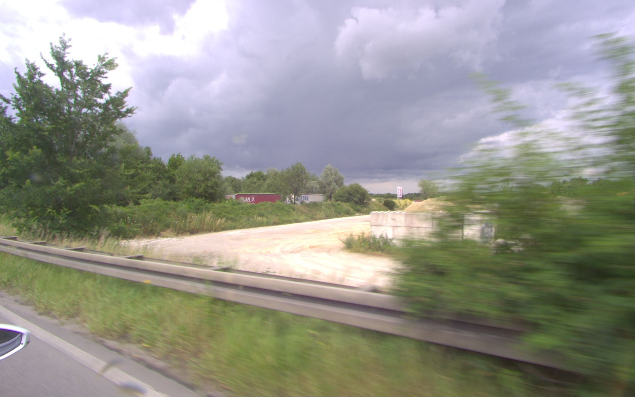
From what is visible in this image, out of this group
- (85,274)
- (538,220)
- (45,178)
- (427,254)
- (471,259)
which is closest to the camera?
(538,220)

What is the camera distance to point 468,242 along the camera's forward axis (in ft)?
7.81

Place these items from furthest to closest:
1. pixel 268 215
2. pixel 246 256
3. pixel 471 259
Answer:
pixel 268 215
pixel 246 256
pixel 471 259

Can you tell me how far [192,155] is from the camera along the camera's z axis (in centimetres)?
4991

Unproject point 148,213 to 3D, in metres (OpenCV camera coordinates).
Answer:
(-18.18, 0.98, 34.96)

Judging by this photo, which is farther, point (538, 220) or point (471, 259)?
point (471, 259)

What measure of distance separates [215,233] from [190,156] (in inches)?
699

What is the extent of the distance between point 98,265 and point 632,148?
6356 millimetres

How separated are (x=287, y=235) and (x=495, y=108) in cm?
3085

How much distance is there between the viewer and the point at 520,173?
191cm

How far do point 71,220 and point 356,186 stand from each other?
2713 inches

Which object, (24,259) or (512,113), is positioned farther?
(24,259)

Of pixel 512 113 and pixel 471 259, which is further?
pixel 471 259

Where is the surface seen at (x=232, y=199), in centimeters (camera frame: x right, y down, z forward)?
(-1353, -71, 5143)

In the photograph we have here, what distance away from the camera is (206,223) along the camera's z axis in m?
39.8

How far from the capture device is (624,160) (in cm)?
185

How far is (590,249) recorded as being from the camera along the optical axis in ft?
5.72

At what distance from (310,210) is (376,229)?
1597 inches

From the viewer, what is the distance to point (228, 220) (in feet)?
142

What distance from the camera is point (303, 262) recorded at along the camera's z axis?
56.7 ft

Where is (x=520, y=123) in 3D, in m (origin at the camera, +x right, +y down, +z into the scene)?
(1.50, -0.58, 2.40)

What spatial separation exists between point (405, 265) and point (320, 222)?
34736mm

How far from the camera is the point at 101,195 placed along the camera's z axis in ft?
47.3
